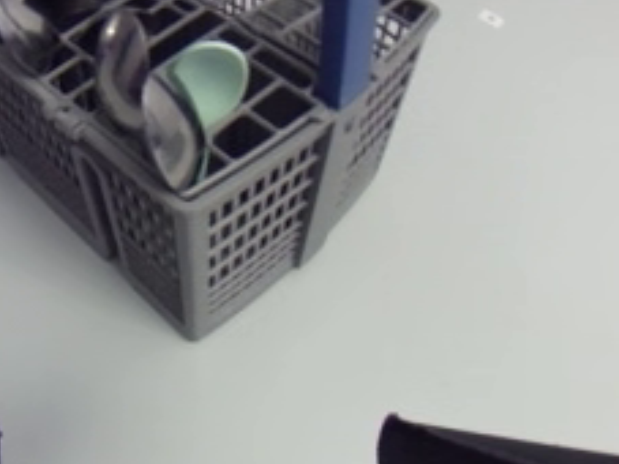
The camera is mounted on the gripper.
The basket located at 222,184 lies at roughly 187 millimeters from the camera.
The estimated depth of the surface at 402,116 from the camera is 378 millimeters.
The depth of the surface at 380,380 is 285 millimeters.
